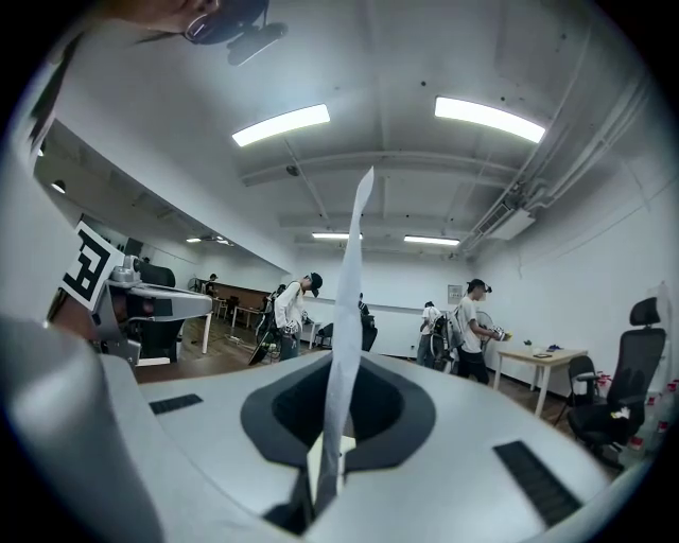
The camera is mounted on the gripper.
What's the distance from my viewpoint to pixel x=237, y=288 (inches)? 213.6
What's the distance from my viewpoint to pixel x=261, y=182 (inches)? 109.0
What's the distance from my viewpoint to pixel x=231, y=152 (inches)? 86.8
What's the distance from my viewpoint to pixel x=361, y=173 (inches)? 93.6
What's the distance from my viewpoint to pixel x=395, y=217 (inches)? 139.0
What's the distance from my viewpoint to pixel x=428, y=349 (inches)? 103.5
